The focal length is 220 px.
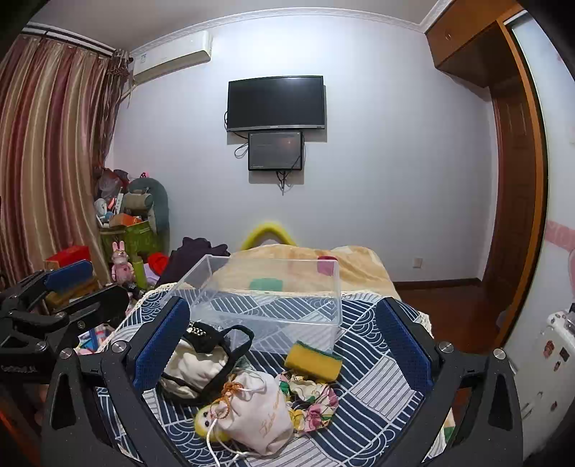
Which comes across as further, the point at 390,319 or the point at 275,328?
the point at 275,328

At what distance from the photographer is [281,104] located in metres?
1.39

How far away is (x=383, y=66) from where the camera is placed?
4.099 ft

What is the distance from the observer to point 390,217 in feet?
5.21

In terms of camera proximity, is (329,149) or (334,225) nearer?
(329,149)

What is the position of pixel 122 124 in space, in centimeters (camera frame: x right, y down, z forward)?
(-160.5, -114.7, 157.9)

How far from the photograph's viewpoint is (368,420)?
17.4 cm

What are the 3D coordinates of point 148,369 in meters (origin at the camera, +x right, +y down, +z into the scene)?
(-0.053, 0.051, 0.065)

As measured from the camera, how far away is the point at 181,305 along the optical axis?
0.10 meters

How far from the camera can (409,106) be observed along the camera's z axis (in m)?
1.32

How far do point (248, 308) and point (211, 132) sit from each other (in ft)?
5.26

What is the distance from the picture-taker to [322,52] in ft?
4.21

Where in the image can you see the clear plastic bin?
[265,301]

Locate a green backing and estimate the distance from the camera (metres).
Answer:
(320,351), 0.236 metres

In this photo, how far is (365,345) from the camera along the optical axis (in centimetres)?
27.6

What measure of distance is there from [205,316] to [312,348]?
0.482 ft

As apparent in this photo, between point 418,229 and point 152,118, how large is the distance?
98.63 inches

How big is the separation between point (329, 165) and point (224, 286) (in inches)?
53.39

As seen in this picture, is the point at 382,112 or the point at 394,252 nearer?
the point at 382,112
